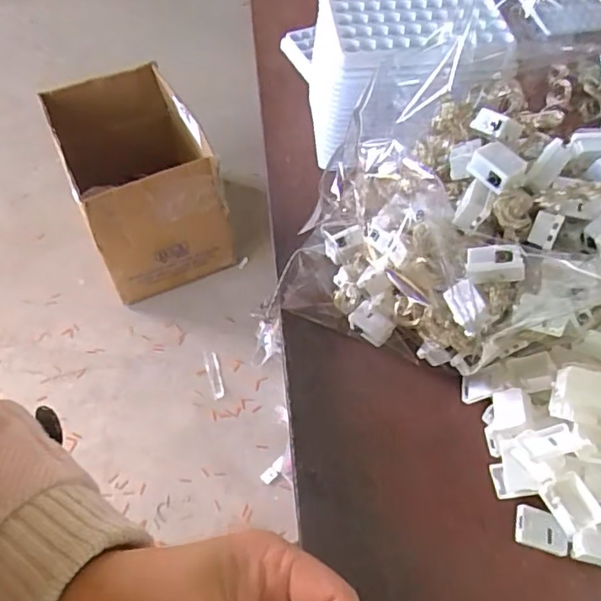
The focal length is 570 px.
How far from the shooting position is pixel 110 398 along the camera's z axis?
3.737 ft

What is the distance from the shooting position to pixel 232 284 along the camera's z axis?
1.266 m

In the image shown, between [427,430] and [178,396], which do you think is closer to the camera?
[427,430]

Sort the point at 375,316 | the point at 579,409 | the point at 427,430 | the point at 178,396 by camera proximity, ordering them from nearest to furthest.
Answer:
the point at 579,409 → the point at 427,430 → the point at 375,316 → the point at 178,396

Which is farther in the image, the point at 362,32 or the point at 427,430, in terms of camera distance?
the point at 362,32

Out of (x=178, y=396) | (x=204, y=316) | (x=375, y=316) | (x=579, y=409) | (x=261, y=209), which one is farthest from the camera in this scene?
(x=261, y=209)

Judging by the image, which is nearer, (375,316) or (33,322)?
(375,316)

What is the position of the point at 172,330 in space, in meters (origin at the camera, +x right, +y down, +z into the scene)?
(-0.271, 0.064, 1.204)

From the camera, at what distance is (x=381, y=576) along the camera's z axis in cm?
29.4

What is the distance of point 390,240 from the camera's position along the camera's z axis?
360 mm

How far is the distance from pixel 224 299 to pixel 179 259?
0.131m

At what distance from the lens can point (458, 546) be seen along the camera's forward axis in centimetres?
29.9

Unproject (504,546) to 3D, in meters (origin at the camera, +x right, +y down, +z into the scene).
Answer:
(0.108, 0.130, 0.299)

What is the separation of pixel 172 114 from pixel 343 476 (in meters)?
1.116

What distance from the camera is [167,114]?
128.3 cm

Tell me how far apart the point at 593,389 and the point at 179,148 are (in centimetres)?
114.0

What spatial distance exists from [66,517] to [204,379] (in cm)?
90.2

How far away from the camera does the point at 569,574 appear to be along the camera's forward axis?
29.2 centimetres

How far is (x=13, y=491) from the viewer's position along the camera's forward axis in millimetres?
263

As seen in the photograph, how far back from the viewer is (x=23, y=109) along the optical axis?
66.77 inches

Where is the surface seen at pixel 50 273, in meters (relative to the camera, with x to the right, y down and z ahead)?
(-0.569, -0.062, 1.290)

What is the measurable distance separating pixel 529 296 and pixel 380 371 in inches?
4.19

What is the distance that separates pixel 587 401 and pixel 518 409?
39 mm
